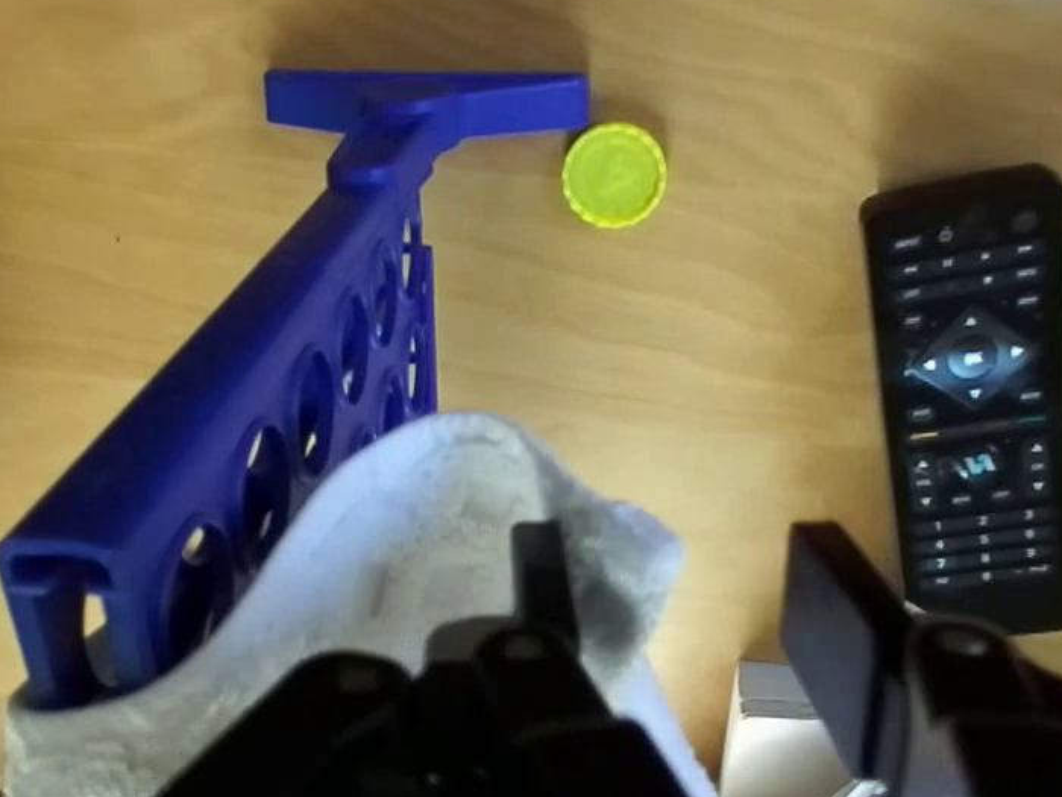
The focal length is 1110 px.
larger camera distance the blue rack or the yellow disc at <612, 167>	the yellow disc
breadth of the yellow disc at <612, 167>	32 mm
